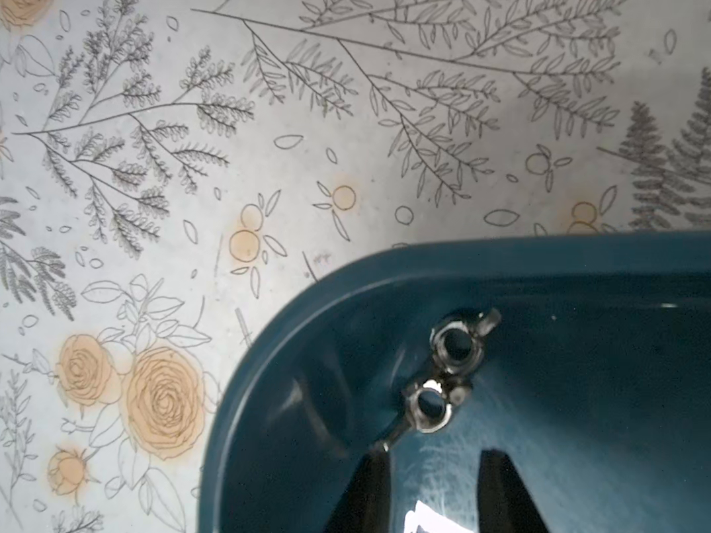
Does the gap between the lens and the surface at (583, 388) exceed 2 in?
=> yes
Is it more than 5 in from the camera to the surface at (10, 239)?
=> yes
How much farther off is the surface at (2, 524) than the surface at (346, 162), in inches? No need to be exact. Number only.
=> 3
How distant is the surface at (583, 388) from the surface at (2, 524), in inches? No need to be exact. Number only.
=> 10
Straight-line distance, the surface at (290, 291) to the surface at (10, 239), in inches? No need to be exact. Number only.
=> 5
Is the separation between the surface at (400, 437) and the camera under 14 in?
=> yes
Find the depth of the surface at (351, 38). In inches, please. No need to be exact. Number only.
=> 6
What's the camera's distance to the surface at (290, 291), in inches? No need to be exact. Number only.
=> 6
